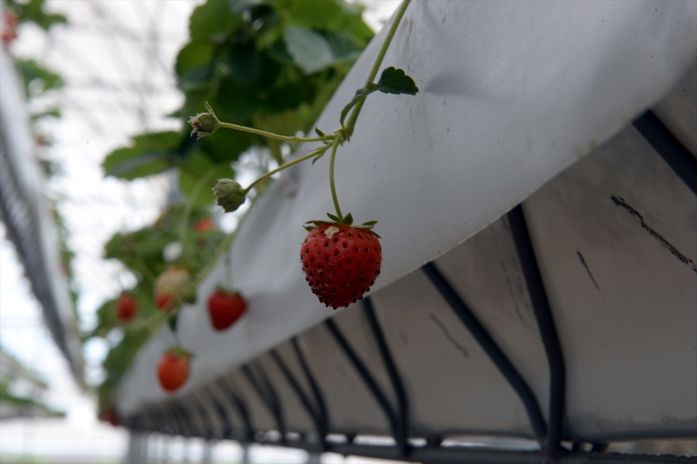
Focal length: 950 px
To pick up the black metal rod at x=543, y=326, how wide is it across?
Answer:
~7 millimeters
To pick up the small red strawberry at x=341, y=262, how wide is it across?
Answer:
~28 millimeters
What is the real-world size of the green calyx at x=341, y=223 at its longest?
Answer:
~25 millimeters
